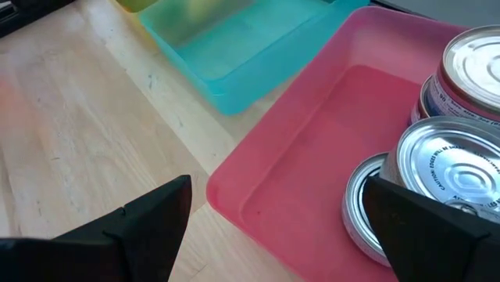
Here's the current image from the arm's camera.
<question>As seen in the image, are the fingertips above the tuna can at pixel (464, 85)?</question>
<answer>No</answer>
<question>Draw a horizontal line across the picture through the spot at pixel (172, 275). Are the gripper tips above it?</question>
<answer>Yes</answer>
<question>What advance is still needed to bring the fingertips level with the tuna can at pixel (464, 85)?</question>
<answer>About 8.0 centimetres</answer>
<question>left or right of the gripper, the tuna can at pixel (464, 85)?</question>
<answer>Right</answer>
